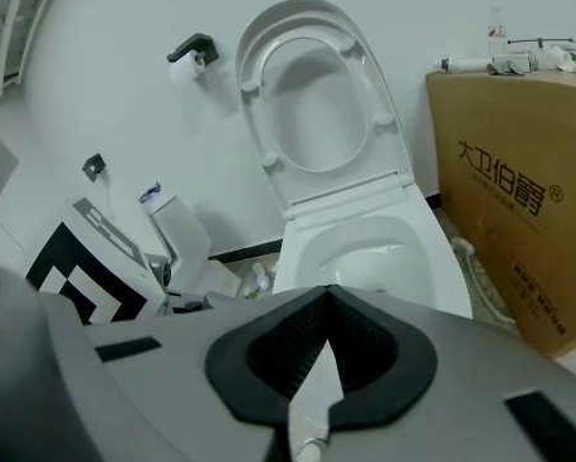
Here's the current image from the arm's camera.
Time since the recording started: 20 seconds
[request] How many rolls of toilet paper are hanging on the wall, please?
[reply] There is one roll of toilet paper on the wall.
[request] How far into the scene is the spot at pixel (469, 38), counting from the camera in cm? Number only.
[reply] 26.7
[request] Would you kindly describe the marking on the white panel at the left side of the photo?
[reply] A black and white square pattern
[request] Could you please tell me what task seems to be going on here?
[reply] Possibly cleaning the bathroom
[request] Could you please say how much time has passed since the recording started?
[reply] 20 seconds
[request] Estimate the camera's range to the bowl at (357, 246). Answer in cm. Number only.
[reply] 51.2
